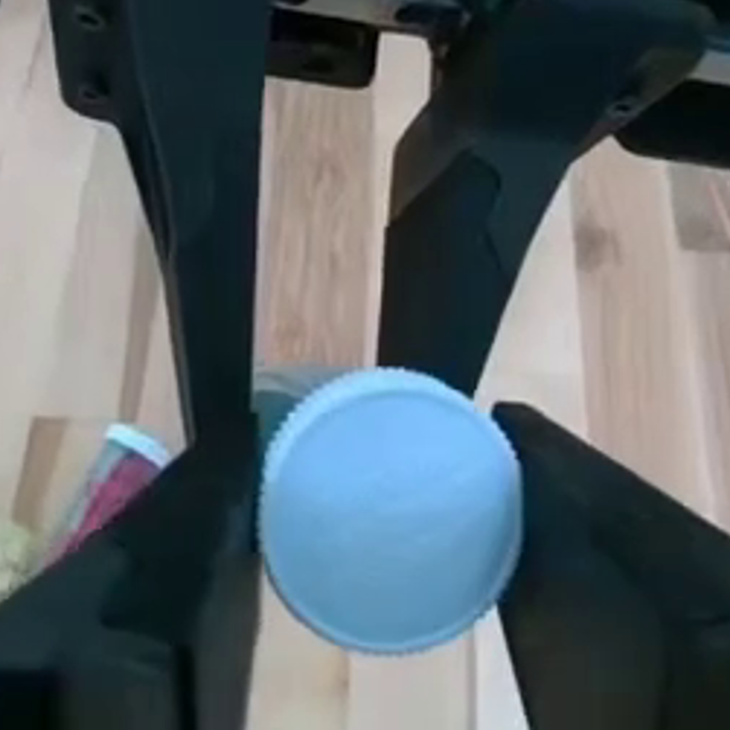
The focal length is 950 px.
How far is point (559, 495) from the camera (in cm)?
8.4
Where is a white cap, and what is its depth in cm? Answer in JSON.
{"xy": [391, 498], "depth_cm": 8.9}
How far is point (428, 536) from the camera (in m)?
0.089
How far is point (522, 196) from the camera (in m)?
0.134
